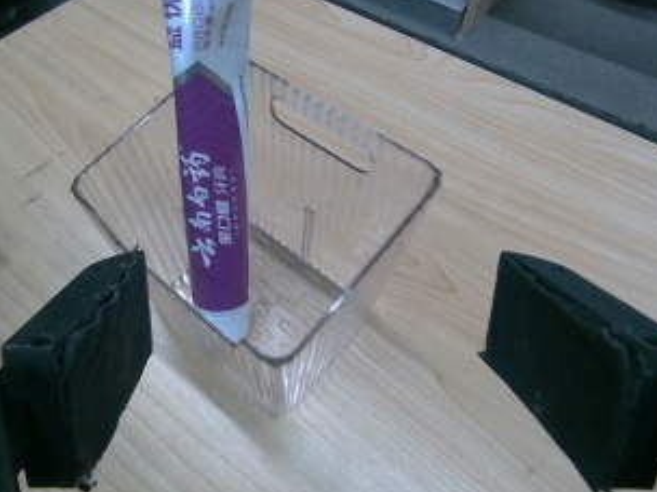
The tube at column 212, row 184 has a depth from the camera of nineteen centimetres.
The bin at column 331, row 193 has a depth from the camera of twenty-two centimetres.
The spot at column 312, row 61 has a depth from the camera of thirty-eight centimetres.
The distance between the lens and the spot at column 357, row 117 is thirty-five centimetres.
Between the spot at column 314, row 173 and the spot at column 642, row 55, the one that lies farther from the camera is the spot at column 642, row 55.
